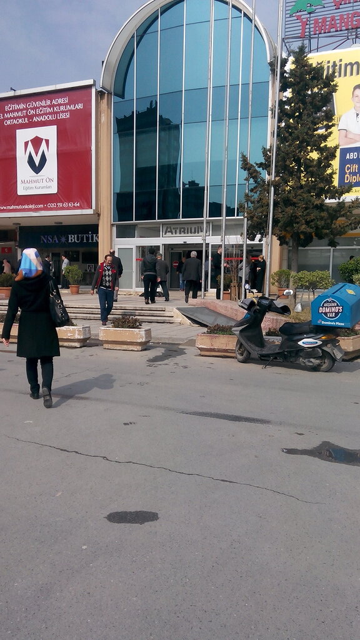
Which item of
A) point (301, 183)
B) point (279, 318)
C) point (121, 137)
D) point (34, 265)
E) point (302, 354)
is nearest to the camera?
point (34, 265)

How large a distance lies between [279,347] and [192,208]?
1509cm

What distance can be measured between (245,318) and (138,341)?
2449mm

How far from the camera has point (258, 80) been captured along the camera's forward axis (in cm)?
2100

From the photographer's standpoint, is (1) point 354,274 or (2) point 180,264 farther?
(2) point 180,264

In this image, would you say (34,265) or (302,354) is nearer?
(34,265)

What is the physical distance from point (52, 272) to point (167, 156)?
10.4 meters

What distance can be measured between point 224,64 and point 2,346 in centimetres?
1651

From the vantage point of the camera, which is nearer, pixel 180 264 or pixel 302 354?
pixel 302 354

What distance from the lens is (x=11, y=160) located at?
25.0 meters

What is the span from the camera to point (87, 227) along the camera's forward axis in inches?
1053

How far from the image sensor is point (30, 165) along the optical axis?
973 inches

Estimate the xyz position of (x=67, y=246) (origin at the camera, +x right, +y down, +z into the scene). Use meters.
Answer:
(-6.21, -4.04, 27.50)

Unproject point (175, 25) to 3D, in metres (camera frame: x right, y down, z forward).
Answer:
(-0.21, -13.22, 22.41)

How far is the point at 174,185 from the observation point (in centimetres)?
2261

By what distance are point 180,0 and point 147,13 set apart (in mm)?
1584

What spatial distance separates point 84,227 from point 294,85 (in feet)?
50.9

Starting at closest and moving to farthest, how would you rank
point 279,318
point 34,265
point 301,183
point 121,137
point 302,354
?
point 34,265
point 302,354
point 279,318
point 301,183
point 121,137

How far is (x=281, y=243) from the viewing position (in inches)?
607

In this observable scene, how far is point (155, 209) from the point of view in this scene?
23.1m

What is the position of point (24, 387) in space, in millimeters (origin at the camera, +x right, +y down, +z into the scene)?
(-2227, 969, 7137)

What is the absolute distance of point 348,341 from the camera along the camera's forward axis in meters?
9.16

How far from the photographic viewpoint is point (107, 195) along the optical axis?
2391 cm
